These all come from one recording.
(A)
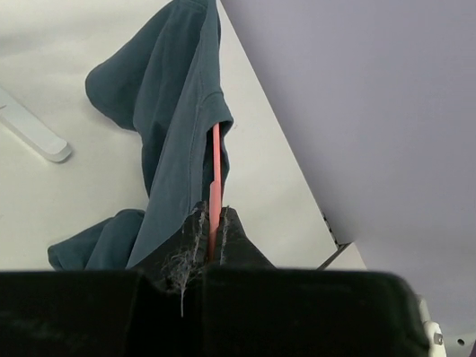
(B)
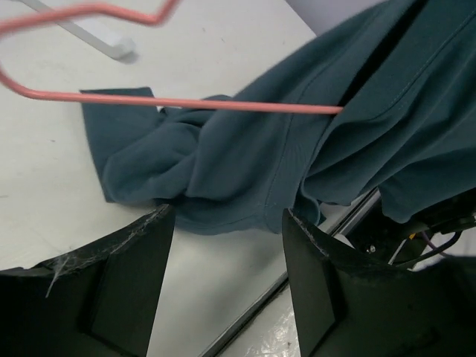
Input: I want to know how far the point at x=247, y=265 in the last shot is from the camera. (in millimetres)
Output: 354 mm or so.
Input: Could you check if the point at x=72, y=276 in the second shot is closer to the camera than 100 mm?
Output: yes
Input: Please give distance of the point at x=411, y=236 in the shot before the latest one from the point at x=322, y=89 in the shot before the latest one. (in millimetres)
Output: Roughly 344 mm in a straight line.
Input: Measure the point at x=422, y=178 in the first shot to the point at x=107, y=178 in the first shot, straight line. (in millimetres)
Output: My estimate is 547 mm.
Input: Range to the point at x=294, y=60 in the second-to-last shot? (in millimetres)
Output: Maybe 745 mm.
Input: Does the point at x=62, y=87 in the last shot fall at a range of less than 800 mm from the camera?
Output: yes
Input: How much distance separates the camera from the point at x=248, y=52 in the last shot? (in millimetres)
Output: I'd say 543 mm.
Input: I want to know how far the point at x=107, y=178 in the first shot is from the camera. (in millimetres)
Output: Roughly 521 mm from the viewpoint.
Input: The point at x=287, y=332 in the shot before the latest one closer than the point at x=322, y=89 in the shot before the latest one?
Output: yes
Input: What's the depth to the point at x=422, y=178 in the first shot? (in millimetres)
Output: It's about 650 mm away.
